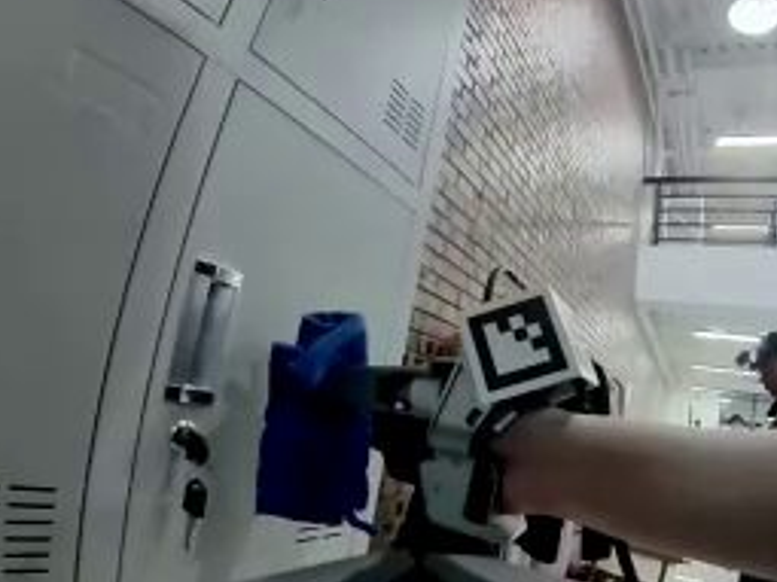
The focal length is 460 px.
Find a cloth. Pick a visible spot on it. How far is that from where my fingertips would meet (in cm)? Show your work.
Where the fingertips would meet: pixel (446, 547), depth ≈ 11.0 cm
Cloth: pixel (312, 422), depth ≈ 33.4 cm
Ahead = object depth - fingertip depth = 33.4 - 11.0 = 22.4 cm
Right of the fingertips ≈ -8.4 cm
Down from the fingertips ≈ 1.0 cm
Distance = sqrt(ahead^2 + right^2 + down^2) = sqrt(22.4^2 + (-8.4)^2 + 1.0^2) = 23.9 cm
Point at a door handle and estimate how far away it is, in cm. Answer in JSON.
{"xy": [202, 330], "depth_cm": 32.2}
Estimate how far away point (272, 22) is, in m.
0.342
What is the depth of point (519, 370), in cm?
27.5
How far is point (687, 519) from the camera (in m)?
0.251
